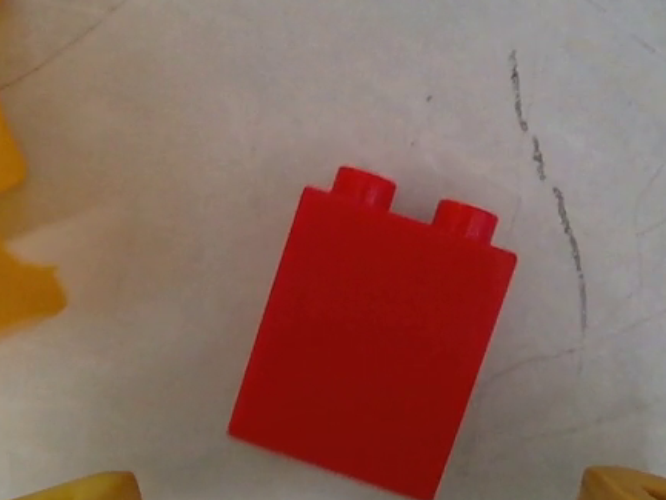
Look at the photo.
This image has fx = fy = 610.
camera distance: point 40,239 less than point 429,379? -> No.
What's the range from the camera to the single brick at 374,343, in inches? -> 3.3
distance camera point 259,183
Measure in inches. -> 4.0
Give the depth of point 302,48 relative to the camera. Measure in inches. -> 3.9
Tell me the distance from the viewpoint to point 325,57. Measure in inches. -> 3.9
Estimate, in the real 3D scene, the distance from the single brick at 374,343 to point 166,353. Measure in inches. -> 1.5
